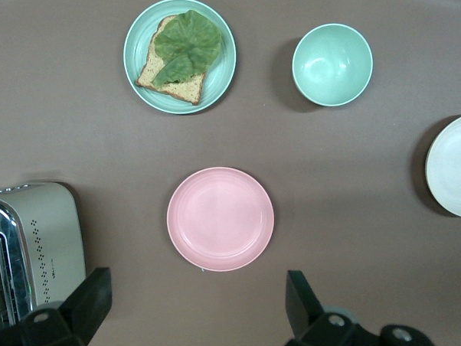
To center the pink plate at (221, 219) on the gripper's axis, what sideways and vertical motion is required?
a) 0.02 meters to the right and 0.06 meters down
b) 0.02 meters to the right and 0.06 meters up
a)
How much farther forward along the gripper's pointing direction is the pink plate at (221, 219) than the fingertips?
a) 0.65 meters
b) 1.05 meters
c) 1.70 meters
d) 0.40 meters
d)
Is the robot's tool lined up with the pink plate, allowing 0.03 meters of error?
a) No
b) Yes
a)
